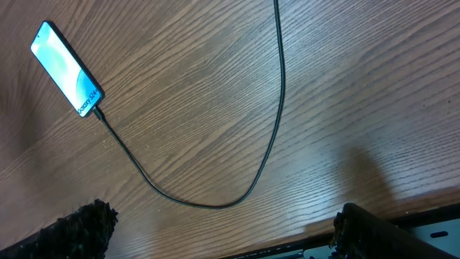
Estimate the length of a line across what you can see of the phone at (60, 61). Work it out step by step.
Real span ≈ 15.6 cm
Edge pixels: (38, 31), (94, 106)
Apparent span = √((94 − 38)² + (106 − 31)²) = 94 px
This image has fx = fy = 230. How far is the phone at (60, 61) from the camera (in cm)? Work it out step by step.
Distance = focal length × real span / apparent span = 230 × 15.6 / 94 = 38.2 cm
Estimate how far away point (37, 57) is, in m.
0.412
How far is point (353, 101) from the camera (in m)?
0.269
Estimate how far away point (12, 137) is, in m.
0.521
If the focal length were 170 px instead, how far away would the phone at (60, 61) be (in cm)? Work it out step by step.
Distance = focal length × real span / apparent span = 170 × 15.6 / 94 = 28.2 cm
